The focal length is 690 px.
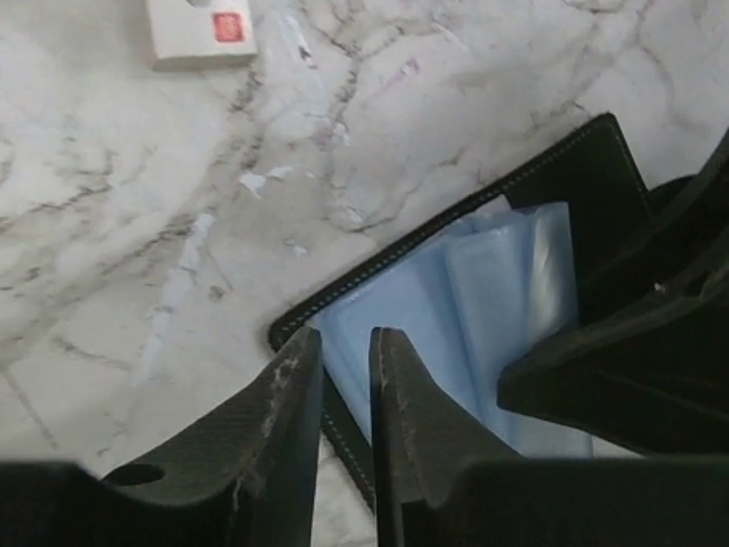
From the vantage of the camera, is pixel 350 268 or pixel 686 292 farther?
pixel 350 268

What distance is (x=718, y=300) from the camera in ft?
0.57

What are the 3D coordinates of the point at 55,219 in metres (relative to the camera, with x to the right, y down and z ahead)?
(-0.092, -0.016, 0.208)

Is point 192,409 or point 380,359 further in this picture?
point 192,409

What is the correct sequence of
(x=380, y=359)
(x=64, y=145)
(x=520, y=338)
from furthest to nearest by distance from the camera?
1. (x=520, y=338)
2. (x=64, y=145)
3. (x=380, y=359)

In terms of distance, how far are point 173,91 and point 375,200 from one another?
0.248ft

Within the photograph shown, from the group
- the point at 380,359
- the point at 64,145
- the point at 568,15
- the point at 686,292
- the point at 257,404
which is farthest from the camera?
the point at 568,15

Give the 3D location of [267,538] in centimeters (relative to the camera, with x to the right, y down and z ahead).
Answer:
(-1.0, 2.6, 7.0)

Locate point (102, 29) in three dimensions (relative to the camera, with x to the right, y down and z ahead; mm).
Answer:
(-79, -74, 208)

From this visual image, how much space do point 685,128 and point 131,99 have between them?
0.727ft

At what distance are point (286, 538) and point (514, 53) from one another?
0.22m

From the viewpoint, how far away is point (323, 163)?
23.5 centimetres

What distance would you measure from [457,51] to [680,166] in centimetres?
11.4

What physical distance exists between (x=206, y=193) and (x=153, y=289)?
0.113 feet

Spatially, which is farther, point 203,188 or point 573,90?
point 573,90

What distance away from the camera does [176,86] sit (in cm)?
21.6

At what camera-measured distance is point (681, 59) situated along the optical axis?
0.28 m

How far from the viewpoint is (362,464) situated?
9.59 inches

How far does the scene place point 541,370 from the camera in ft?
0.71

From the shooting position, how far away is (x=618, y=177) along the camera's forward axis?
0.27m

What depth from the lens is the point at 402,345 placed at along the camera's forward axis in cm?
12.9

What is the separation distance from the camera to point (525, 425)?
0.801 ft

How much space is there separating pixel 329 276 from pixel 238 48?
3.15 inches
